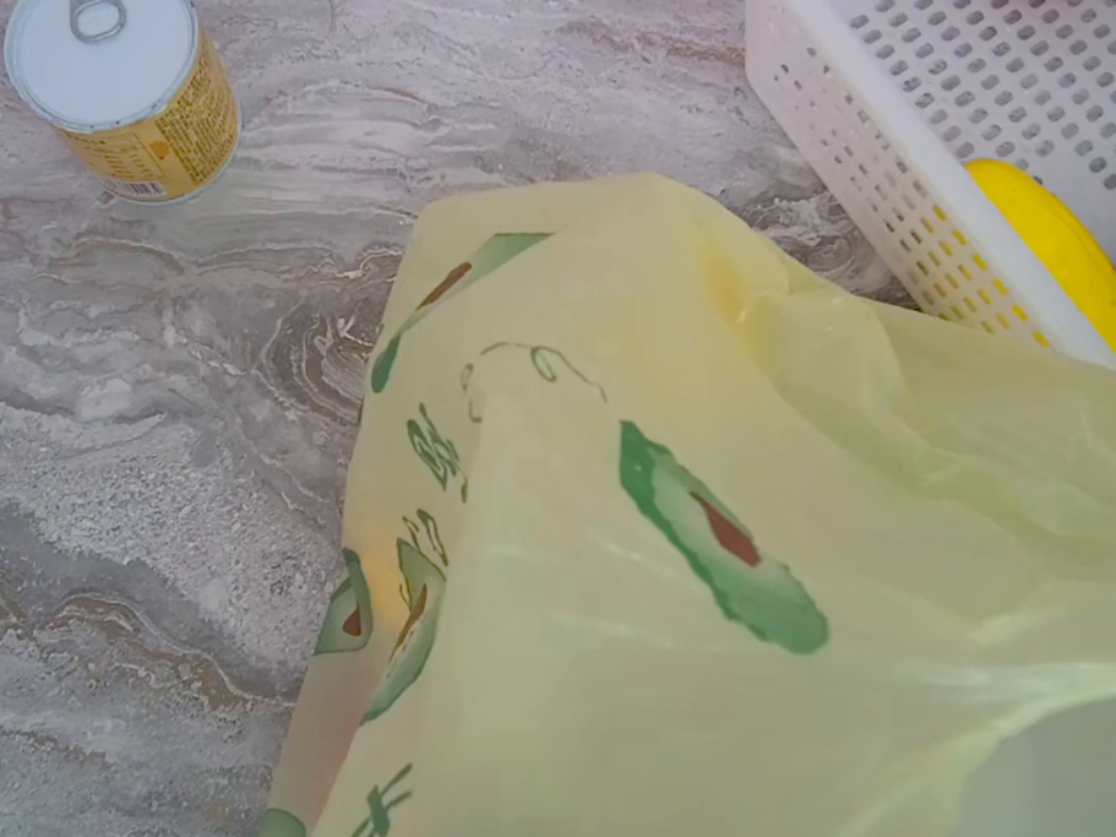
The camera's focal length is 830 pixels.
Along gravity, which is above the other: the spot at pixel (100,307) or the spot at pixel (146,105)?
the spot at pixel (146,105)
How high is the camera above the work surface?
13.5 inches
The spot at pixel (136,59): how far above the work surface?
2.4 inches
